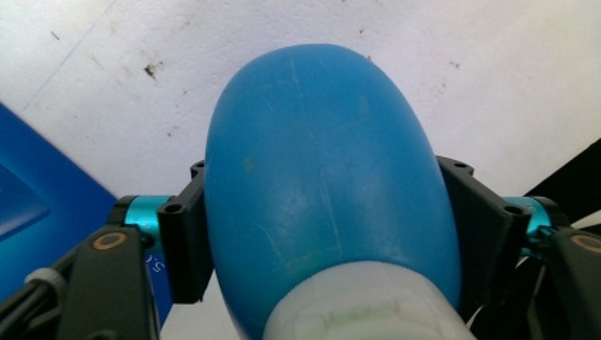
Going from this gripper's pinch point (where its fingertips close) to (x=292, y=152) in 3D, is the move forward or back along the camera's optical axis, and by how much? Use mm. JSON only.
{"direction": "back", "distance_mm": 41}

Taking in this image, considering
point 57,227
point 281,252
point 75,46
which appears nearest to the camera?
point 281,252

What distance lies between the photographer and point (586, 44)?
0.700 ft

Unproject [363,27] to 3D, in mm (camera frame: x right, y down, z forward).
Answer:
(43, -93, 201)

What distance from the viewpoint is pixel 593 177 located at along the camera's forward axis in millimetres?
244

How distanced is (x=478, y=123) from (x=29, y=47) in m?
0.308

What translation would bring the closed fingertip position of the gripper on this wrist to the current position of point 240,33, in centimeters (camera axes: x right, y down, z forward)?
(-4.9, -9.5, 8.5)

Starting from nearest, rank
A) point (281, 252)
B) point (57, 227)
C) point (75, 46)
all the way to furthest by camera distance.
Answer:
point (281, 252) → point (57, 227) → point (75, 46)

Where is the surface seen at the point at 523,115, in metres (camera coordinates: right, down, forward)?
(0.166, -0.040, 0.225)

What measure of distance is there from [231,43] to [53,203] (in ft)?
0.476

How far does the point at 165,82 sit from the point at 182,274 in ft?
0.525

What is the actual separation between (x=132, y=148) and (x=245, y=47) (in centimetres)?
10.6

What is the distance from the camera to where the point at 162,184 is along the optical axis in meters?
0.224

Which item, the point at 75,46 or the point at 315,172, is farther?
the point at 75,46

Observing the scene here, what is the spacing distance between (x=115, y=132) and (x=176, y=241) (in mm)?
169

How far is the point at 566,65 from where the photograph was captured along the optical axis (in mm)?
217

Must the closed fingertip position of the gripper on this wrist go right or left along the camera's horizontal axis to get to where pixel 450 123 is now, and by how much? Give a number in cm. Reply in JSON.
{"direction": "right", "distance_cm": 10.0}

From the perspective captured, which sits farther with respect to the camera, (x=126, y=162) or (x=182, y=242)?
(x=126, y=162)

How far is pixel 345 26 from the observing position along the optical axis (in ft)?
0.658

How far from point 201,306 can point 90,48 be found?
0.209m

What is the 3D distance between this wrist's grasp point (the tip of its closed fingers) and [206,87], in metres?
0.134

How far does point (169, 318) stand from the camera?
25.7 cm

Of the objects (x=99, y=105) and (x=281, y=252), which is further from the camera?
(x=99, y=105)

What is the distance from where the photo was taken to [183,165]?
221 mm

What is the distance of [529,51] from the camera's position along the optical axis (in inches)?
8.36

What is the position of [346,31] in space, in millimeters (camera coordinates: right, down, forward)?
(31, -91, 202)

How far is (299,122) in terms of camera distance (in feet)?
0.242
